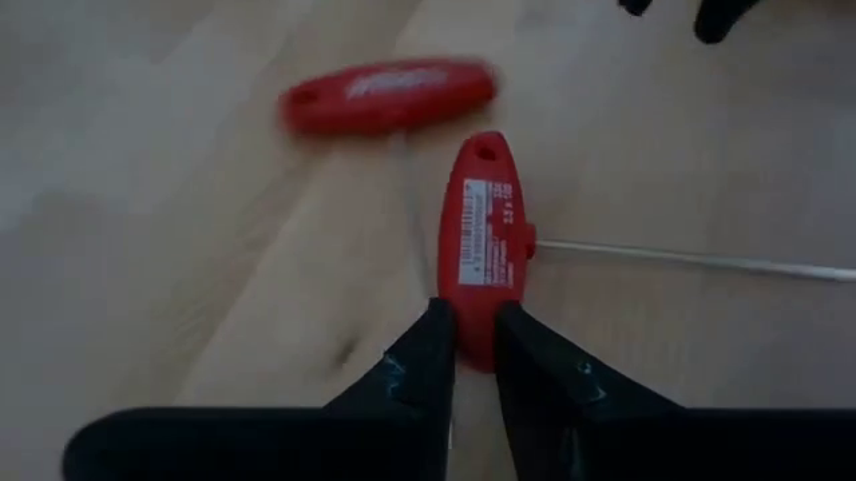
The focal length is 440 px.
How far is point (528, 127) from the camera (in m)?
0.166
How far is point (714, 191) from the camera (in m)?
0.150
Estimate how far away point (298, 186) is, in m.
0.156
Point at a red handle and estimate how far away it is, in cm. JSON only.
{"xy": [405, 94], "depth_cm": 15.3}
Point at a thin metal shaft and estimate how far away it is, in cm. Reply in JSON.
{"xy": [759, 266], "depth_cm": 13.6}
